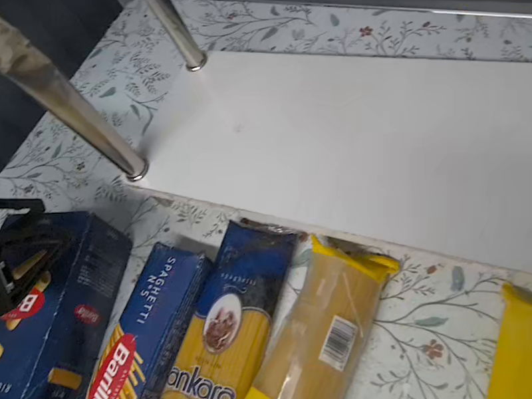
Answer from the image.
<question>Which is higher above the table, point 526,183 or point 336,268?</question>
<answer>point 526,183</answer>
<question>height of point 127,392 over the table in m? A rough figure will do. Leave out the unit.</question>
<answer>0.04</answer>
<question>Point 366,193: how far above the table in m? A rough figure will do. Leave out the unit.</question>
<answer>0.07</answer>
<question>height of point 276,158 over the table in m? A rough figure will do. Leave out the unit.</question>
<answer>0.07</answer>
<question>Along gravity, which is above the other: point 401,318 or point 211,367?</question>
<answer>point 211,367</answer>
